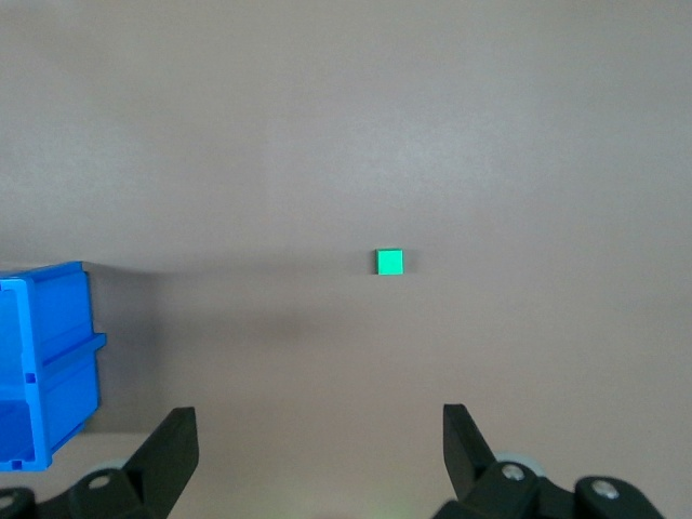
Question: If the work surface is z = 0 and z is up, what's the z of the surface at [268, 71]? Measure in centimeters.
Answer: It's 0 cm up.

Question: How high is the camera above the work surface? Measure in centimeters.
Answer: It's 63 cm up.

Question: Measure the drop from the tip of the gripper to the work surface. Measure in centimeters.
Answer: The tips are 48 cm up.

